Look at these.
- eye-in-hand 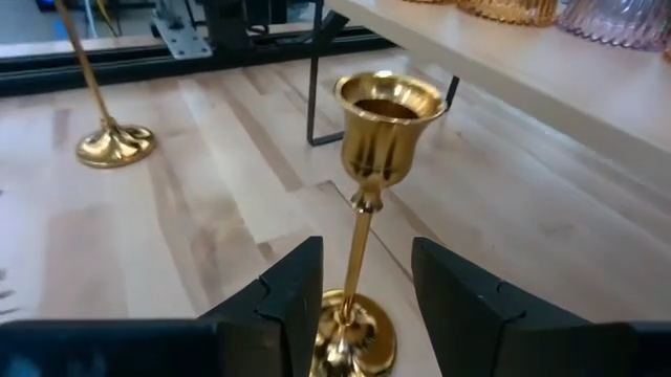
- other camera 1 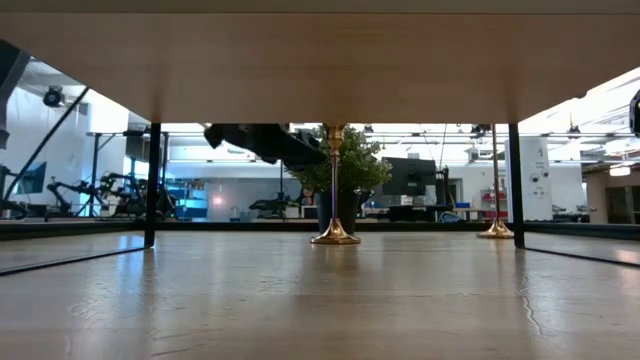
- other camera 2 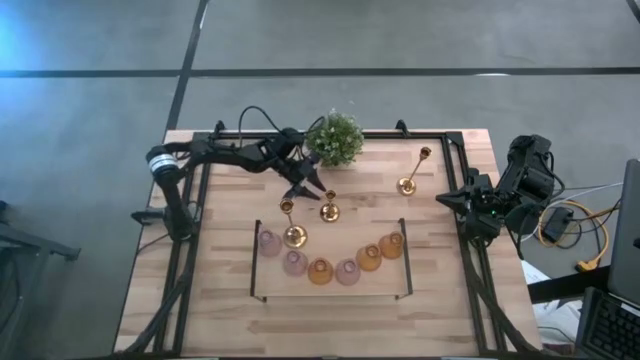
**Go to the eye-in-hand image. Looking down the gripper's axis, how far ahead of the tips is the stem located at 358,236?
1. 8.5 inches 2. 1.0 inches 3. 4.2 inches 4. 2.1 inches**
2

